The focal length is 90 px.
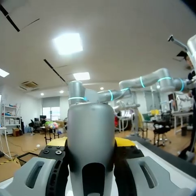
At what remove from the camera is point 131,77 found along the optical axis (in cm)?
378.9

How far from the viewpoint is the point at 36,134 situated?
351.3cm

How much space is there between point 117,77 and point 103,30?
247.5 centimetres

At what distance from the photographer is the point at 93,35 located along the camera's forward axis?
156.7 cm

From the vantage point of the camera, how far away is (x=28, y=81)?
291.7cm

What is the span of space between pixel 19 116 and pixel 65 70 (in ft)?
11.89

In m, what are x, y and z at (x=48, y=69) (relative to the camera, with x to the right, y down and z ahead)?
(-1.679, -1.008, 2.497)

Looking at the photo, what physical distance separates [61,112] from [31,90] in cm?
234.5

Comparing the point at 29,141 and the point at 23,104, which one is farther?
the point at 23,104

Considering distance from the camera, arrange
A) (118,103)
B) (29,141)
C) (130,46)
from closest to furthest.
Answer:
(118,103)
(130,46)
(29,141)

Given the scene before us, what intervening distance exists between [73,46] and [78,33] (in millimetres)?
412

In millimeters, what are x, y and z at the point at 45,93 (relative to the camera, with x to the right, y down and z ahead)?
(-3155, -282, 4494)

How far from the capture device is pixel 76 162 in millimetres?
64

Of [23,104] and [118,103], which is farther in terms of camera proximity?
[23,104]

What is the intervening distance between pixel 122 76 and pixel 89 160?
3.94 m

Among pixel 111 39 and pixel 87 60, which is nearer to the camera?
pixel 111 39

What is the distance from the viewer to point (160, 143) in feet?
5.64

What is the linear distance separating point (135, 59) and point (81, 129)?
3010mm

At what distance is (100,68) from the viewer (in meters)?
3.00

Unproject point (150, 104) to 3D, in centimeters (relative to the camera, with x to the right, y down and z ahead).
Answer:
(322.1, 35.7, 459.9)

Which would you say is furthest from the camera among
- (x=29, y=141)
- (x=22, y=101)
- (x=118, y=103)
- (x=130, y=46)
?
(x=22, y=101)

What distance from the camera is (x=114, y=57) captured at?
2.41 meters

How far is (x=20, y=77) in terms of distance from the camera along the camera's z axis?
239.2 centimetres
